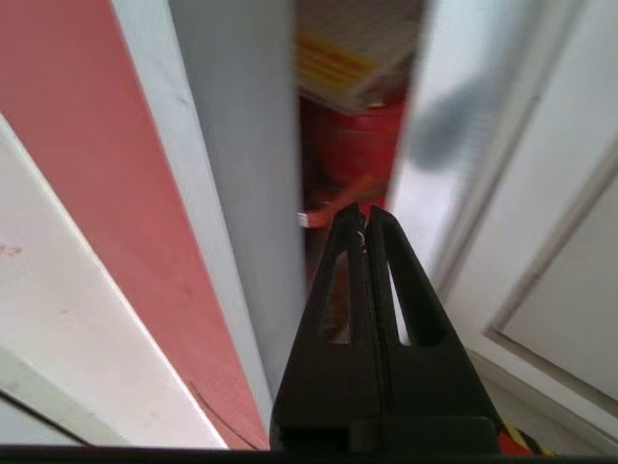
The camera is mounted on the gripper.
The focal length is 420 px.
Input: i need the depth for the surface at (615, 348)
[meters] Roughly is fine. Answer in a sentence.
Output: Measured from the camera, the surface at (615, 348) is 0.98 m away.
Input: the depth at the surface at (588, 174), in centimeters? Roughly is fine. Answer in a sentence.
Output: From the lens, the surface at (588, 174) is about 75 cm away.
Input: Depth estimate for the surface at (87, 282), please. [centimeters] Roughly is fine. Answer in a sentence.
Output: The camera is separated from the surface at (87, 282) by 33 cm.
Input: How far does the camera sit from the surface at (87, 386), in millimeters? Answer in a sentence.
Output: The distance from the camera to the surface at (87, 386) is 390 mm.
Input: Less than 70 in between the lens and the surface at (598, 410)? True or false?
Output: true
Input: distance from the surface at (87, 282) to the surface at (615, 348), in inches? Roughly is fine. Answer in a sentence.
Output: The surface at (615, 348) lies at a distance from the surface at (87, 282) of about 46 in.
